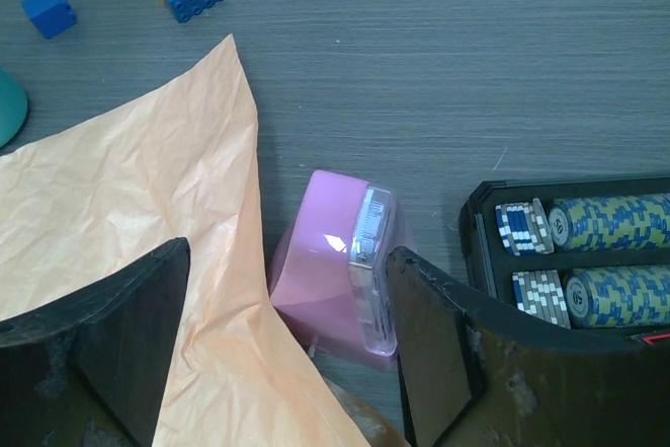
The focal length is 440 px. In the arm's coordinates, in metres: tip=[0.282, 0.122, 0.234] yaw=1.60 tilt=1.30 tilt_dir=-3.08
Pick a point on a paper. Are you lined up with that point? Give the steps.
Paper: pixel (12, 228)
Spot straight below the gripper: (309, 299)
Gap right in the image: about -0.298 m
Gap up in the image: about 0.102 m
Image right, in the arm's axes = (cos(yaw), sin(yaw)) = (cos(1.60), sin(1.60)) = (-0.029, 1.000)
Image up, in the arm's axes = (-sin(yaw), cos(yaw)) = (-1.000, -0.029)
Move = gap right * image right + gap up * image up = -0.298 * (-0.029, 1.000) + 0.102 * (-1.000, -0.029) = (-0.093, -0.301) m
Goal = tip + move = (0.282, 0.122) + (-0.093, -0.301) = (0.189, -0.179) m
Length of the move = sqrt((-0.093)^2 + (-0.301)^2) = 0.315 m
Lined up (within 0.02 m)? 0.315 >= 0.02, so no
